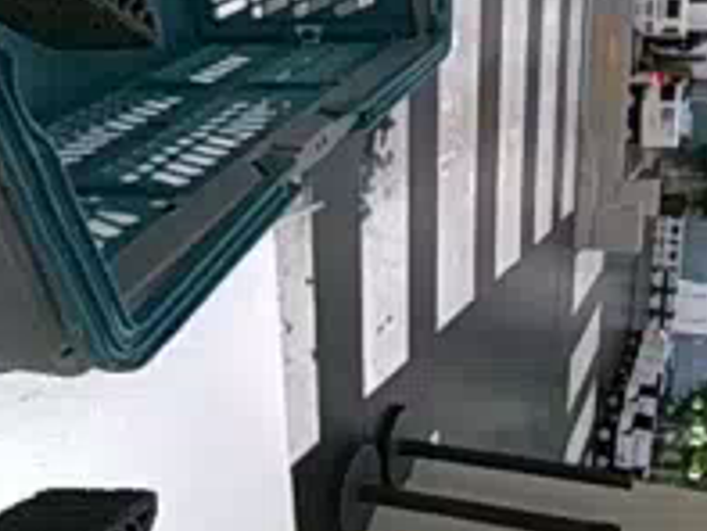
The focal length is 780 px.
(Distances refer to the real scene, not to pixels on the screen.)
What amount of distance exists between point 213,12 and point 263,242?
0.566ft

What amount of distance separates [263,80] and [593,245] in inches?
254.88

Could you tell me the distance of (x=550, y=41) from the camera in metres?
4.865

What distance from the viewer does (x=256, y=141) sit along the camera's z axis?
31.5 centimetres

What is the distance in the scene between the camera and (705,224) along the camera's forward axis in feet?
42.024

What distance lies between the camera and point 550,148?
16.946 ft

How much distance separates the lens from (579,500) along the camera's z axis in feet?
9.521

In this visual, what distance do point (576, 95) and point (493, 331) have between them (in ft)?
8.271

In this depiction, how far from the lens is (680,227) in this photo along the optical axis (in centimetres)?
1280.8

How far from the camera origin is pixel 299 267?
85.74 inches

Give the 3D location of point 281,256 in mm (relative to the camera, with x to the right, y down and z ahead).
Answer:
(-179, -23, 2064)

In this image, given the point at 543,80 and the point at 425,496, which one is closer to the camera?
the point at 425,496

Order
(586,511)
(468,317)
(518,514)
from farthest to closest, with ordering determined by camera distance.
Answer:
(468,317)
(586,511)
(518,514)

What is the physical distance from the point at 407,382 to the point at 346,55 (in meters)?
2.693

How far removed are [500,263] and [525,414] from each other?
5.186ft

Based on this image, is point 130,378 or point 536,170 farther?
point 536,170

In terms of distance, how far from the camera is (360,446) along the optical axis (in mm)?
2604

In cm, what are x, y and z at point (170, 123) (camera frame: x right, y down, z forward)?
(-8.2, -6.5, 37.0)

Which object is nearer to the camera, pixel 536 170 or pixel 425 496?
pixel 425 496

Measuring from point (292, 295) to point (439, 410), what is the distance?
5.022 ft

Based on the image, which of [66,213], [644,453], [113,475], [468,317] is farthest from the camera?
[644,453]

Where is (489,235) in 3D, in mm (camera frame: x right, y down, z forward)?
(698, -155, 3905)

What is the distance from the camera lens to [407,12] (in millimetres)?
404
